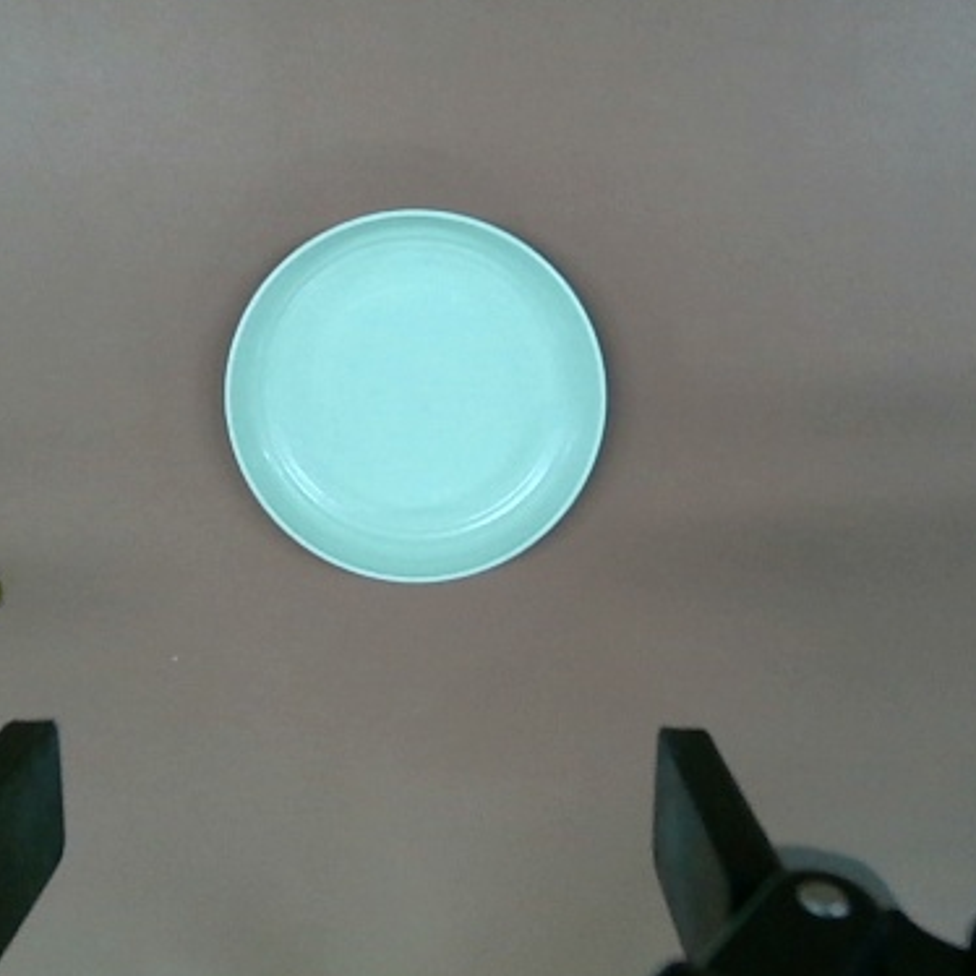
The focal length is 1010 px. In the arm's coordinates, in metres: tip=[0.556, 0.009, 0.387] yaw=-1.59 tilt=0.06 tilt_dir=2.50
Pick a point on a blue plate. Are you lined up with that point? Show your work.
Blue plate: at (413, 377)
Where the gripper would land: (431, 376)
Gap right in the image ≈ -0.010 m
Gap up in the image ≈ 0.000 m
Image right, in the arm's axes = (cos(yaw), sin(yaw)) = (cos(-1.59), sin(-1.59)) = (-0.019, -1.000)
Image up, in the arm's axes = (-sin(yaw), cos(yaw)) = (1.000, -0.019)
Move = gap right × image right + gap up × image up = -0.010 × (-0.019, -1.000) + 0.000 × (1.000, -0.019) = (0.000, 0.010) m
Target = tip + move = (0.556, 0.009) + (0.000, 0.010) = (0.556, 0.019) m
Distance to move = √(0.000² + 0.010²) = 0.010 m
Lined up (within 0.02 m)? 0.010 < 0.02, so yes
